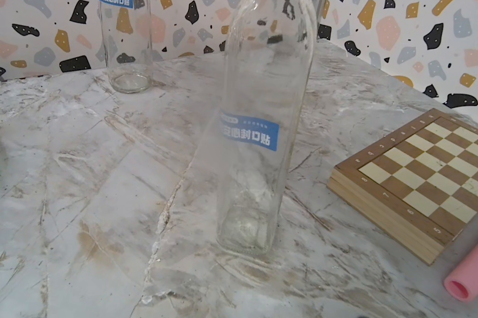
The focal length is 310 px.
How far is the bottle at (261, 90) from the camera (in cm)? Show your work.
Actual span: about 5.1 cm
Edge pixels: (223, 82), (303, 99)
Span in the image = sqrt((303 - 223)^2 + (99 - 82)^2) = 82 px
Depth = focal length * actual span / span in the image = 310 * 5.1 / 82 = 19.3 cm
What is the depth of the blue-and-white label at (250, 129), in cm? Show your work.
Actual span: about 4.0 cm
Edge pixels: (221, 122), (277, 137)
Span in the image = sqrt((277 - 221)^2 + (137 - 122)^2) = 58 px
Depth = focal length * actual span / span in the image = 310 * 4.0 / 58 = 21.4 cm
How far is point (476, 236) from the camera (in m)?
0.326
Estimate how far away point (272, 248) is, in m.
0.304
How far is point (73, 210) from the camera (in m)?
0.328
